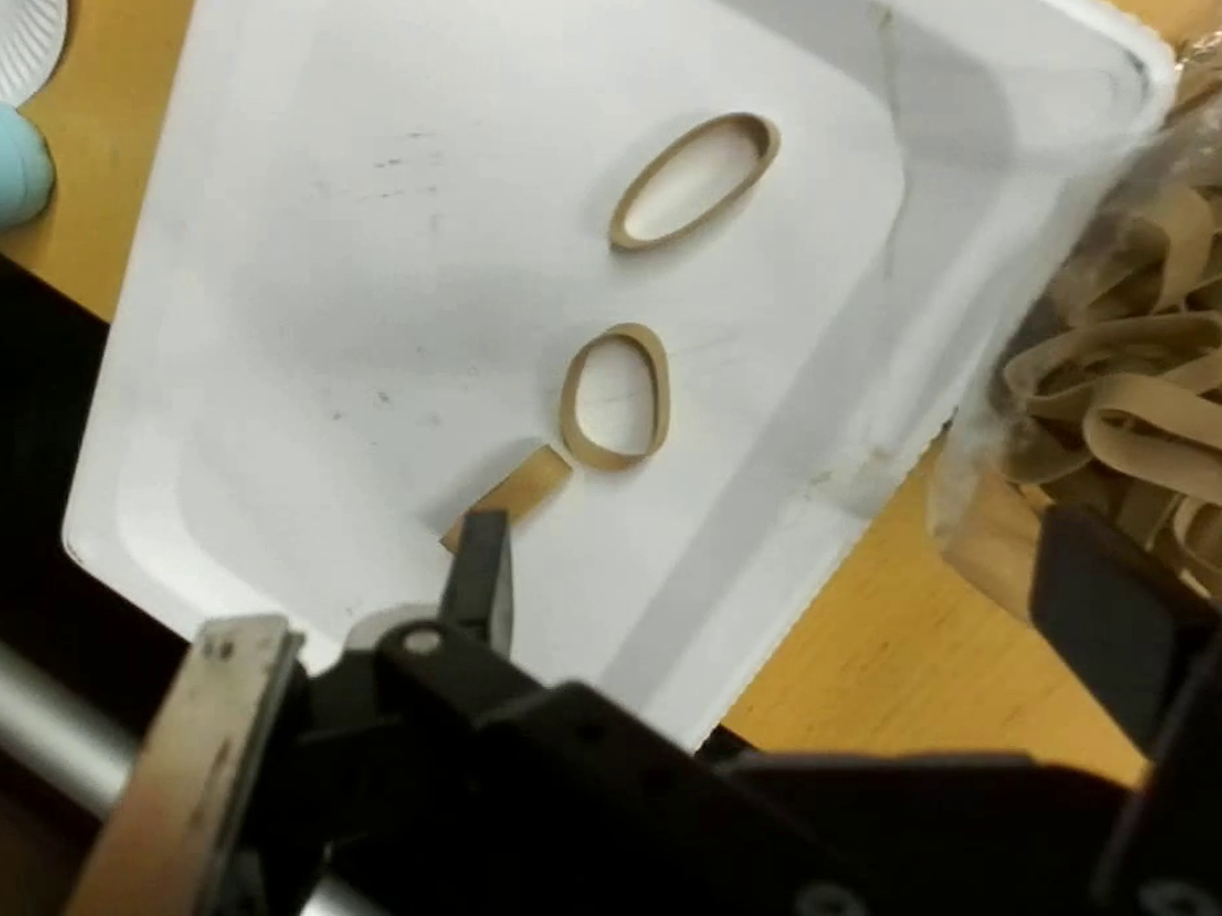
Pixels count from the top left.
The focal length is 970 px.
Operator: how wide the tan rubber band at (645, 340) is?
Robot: Approx. 3.6 cm.
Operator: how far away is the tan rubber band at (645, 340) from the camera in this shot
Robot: Approx. 30.1 cm.
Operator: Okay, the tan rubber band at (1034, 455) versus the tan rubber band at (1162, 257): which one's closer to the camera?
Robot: The tan rubber band at (1162, 257).
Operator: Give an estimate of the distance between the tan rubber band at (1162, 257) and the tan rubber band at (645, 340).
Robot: Approx. 14.0 cm.
